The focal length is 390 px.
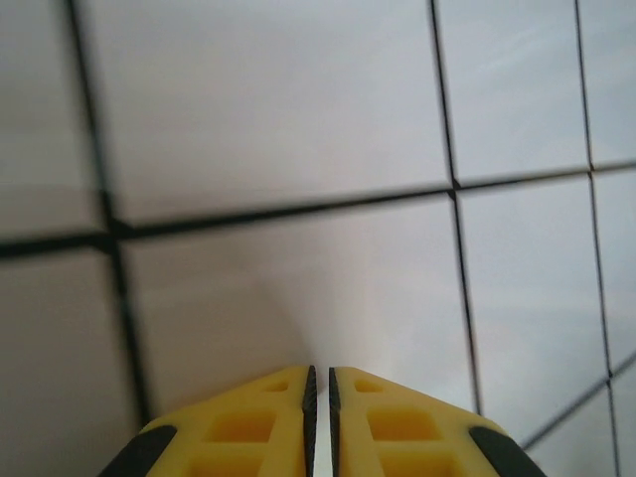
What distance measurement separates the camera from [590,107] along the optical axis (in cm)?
18.1

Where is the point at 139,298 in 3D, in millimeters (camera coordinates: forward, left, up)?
(76, 34, -11)

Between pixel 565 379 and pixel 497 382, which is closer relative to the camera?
pixel 497 382

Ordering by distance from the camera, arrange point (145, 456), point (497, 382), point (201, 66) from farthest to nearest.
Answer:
point (497, 382), point (201, 66), point (145, 456)

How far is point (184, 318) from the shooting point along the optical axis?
0.263 feet

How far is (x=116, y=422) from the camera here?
2.88 inches

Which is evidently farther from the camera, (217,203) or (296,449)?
(217,203)

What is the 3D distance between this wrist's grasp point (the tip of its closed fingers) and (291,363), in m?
0.009

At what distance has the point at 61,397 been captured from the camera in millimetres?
68

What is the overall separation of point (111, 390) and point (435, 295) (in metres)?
0.090

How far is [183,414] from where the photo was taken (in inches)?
2.69

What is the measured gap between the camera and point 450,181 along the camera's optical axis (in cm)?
12.6

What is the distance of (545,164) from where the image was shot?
15.8 centimetres

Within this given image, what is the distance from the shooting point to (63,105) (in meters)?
0.069

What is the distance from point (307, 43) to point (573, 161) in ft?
0.452

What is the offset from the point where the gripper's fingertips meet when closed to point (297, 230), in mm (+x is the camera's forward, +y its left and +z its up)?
(1, 6, 37)

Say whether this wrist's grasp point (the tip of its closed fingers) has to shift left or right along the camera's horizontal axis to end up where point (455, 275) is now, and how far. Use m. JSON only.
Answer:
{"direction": "right", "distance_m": 0.044}

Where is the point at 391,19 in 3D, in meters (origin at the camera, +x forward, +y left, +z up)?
(0.112, -0.022, 0.064)

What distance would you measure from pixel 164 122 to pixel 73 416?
2.25 inches

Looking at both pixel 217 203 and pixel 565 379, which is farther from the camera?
pixel 565 379

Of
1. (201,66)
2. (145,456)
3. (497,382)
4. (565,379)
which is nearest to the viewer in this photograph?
(145,456)

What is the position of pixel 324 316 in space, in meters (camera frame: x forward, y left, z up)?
(0.099, -0.002, -0.019)

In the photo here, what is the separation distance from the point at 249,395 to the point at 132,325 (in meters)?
0.026

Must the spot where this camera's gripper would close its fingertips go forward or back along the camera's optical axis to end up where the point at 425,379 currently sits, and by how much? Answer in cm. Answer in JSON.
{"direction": "forward", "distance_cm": 2.5}

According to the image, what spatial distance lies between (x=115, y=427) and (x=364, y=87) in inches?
3.85

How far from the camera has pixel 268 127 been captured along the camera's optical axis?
0.091 m

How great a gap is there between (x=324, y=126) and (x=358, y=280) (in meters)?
0.041
